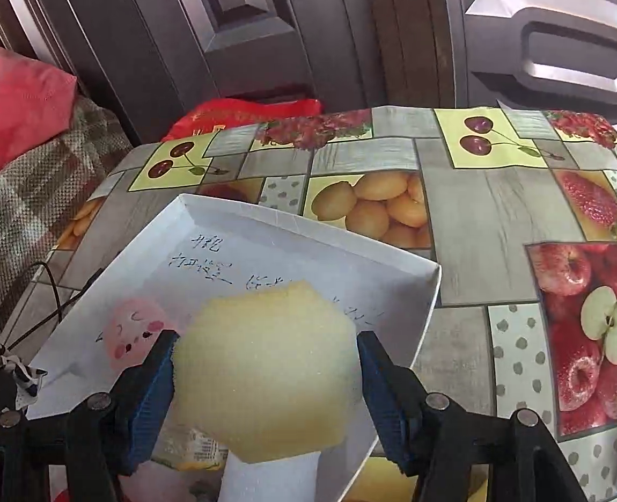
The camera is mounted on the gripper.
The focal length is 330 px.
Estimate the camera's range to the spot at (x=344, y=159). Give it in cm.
36.0 centimeters
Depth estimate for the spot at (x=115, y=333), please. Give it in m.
0.205 meters
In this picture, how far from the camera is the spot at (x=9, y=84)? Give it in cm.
30.3 centimeters
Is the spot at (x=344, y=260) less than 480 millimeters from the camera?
Yep
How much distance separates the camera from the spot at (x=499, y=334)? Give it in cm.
20.3 centimeters
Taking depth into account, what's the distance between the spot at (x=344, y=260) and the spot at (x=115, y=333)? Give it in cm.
18.0 centimeters
